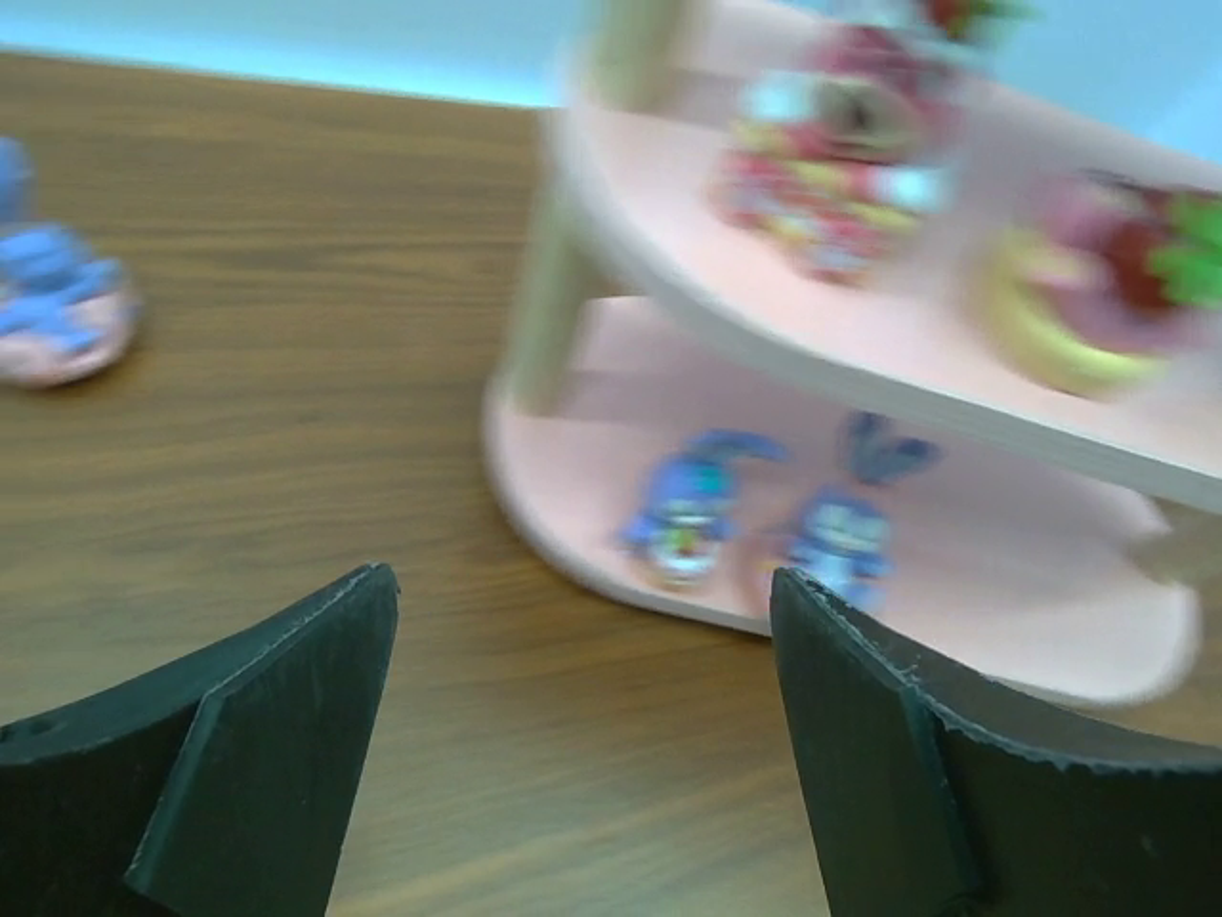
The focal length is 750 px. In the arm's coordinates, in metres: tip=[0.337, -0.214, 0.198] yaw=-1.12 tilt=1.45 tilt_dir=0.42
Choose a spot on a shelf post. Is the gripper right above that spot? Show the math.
Shelf post: pixel (638, 33)
Spot straight below the gripper: (484, 780)
Offset right in the image ~ 0.004 m
Offset up in the image ~ 0.148 m
Image right, in the arm's axes = (cos(yaw), sin(yaw)) = (cos(-1.12), sin(-1.12)) = (0.436, -0.900)
Image up, in the arm's axes = (-sin(yaw), cos(yaw)) = (0.900, 0.436)
Move = offset right * image right + offset up * image up = 0.004 * (0.436, -0.900) + 0.148 * (0.900, 0.436) = (0.135, 0.061) m
Goal = tip + move = (0.337, -0.214) + (0.135, 0.061) = (0.472, -0.153) m
Distance to move = sqrt(0.135**2 + 0.061**2) = 0.148 m
Lined up (within 0.02 m)? 0.148 >= 0.02, so no
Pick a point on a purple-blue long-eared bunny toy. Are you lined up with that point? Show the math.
Purple-blue long-eared bunny toy: pixel (680, 524)
Spot straight below the gripper: (484, 780)
Offset right in the image ~ 0.065 m
Offset up in the image ~ 0.090 m
Image right, in the arm's axes = (cos(yaw), sin(yaw)) = (cos(-1.12), sin(-1.12)) = (0.436, -0.900)
Image up, in the arm's axes = (-sin(yaw), cos(yaw)) = (0.900, 0.436)
Move = offset right * image right + offset up * image up = 0.065 * (0.436, -0.900) + 0.090 * (0.900, 0.436) = (0.109, -0.019) m
Goal = tip + move = (0.337, -0.214) + (0.109, -0.019) = (0.446, -0.233) m
Distance to move = sqrt(0.109**2 + (-0.019)**2) = 0.111 m
Lined up (within 0.02 m)? 0.111 >= 0.02, so no
